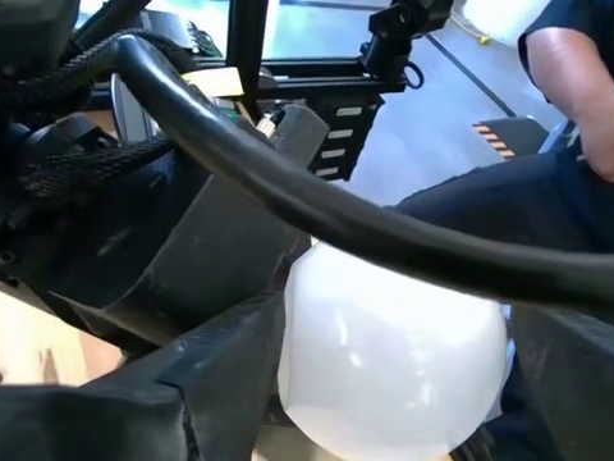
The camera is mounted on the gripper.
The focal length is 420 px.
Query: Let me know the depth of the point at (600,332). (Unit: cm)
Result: 7 centimeters.
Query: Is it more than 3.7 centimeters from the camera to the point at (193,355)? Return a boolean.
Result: True
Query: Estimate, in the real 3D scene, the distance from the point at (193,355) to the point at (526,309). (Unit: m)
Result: 0.07 meters.
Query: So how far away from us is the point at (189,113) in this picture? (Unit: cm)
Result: 7 centimeters.
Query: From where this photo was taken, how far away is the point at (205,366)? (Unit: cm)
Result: 7 centimeters.
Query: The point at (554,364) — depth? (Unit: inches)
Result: 3 inches.
